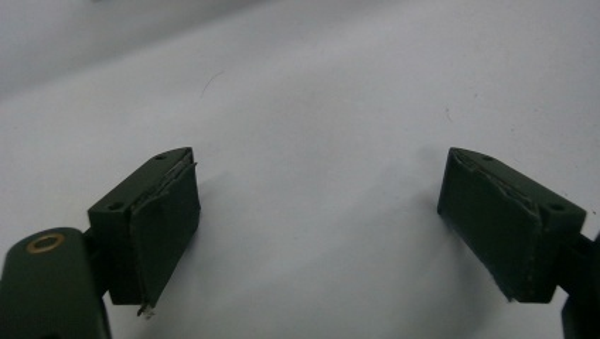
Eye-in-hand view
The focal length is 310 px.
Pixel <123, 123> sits 12 centimeters from the camera.
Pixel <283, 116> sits 12 centimeters from the camera.
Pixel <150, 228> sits 7 centimeters from the camera.
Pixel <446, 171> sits 9 centimeters from the camera.
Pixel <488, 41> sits 14 centimeters from the camera.
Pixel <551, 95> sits 13 centimeters from the camera.
